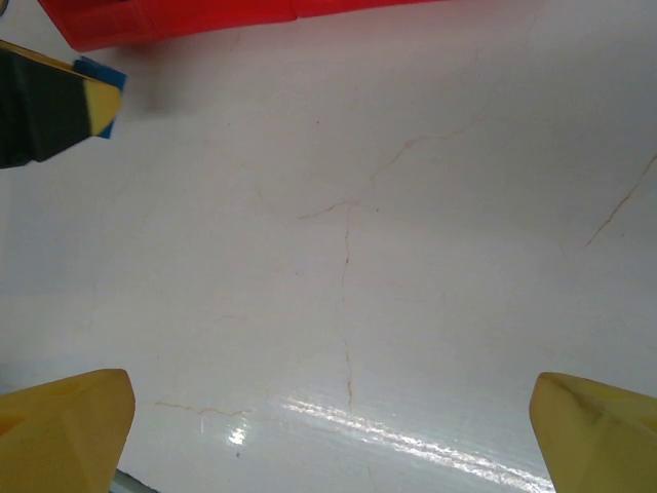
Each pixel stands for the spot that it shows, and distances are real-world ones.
distance from the spot at pixel (x=61, y=235) to the spot at pixel (x=490, y=328) is roughly 40.1 cm
The spot at pixel (x=480, y=477) is at a depth of 19.8 cm.
Checking the spot at pixel (x=142, y=163) against the spot at pixel (x=397, y=175), the one with less depth is the spot at pixel (x=397, y=175).
Of the spot at pixel (x=490, y=328) and the spot at pixel (x=61, y=235), the lower depth value goes to the spot at pixel (x=490, y=328).
The spot at pixel (x=27, y=167) is at a depth of 44.0 cm.
Measured in 3D, the distance from the spot at pixel (x=27, y=167) to the spot at pixel (x=480, y=477) is 51.4 cm.
The camera is separated from the spot at pixel (x=528, y=139) by 19.7 cm.
